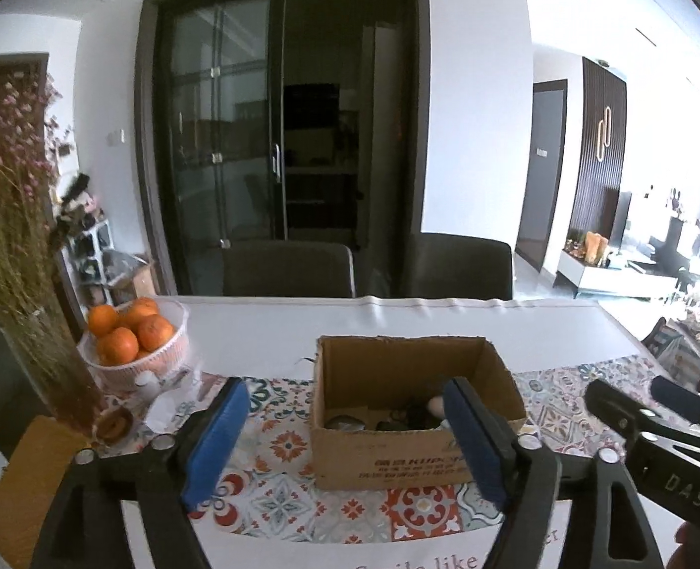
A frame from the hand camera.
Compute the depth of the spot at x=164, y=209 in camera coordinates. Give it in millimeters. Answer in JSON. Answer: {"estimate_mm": 1559}
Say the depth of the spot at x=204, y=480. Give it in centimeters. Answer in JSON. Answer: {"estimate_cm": 7.3}
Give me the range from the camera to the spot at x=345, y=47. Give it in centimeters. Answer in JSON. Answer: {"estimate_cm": 135.3}
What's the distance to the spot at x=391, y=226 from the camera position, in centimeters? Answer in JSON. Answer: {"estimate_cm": 178.3}
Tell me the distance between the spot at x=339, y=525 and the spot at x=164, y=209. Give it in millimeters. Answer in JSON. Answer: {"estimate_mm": 1844}
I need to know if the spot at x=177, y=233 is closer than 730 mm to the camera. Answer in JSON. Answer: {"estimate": false}
